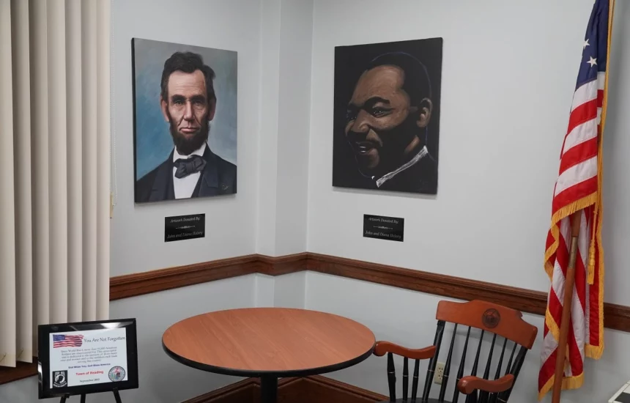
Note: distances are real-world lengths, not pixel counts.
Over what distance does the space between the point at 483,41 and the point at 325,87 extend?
99cm

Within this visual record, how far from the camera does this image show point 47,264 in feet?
7.92

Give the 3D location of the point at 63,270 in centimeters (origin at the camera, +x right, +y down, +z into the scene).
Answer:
(-101, 27, 245)

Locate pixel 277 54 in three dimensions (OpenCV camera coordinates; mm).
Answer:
(-216, -840, 3510)

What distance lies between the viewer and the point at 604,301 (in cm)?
269

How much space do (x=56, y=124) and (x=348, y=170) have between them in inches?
66.0

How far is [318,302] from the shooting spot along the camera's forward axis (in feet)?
12.4

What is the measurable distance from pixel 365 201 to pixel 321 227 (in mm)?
361

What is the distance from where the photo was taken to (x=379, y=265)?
3455mm

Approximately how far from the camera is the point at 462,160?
10.3 feet

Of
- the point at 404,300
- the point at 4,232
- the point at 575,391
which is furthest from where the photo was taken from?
the point at 404,300

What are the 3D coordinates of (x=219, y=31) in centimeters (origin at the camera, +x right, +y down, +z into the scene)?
(-52, -93, 336)

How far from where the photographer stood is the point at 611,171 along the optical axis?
2.64 metres

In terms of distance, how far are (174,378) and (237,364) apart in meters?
1.04

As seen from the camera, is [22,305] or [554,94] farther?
[554,94]

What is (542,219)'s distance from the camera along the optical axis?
2.87m

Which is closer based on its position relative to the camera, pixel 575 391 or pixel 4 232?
pixel 4 232

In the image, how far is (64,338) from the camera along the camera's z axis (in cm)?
229

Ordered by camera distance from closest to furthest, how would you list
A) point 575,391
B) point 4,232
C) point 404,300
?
point 4,232 < point 575,391 < point 404,300

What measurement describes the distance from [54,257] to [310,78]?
6.18 ft

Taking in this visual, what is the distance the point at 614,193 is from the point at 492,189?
1.86ft

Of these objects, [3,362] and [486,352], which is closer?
[3,362]

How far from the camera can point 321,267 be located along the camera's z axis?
3.73 m
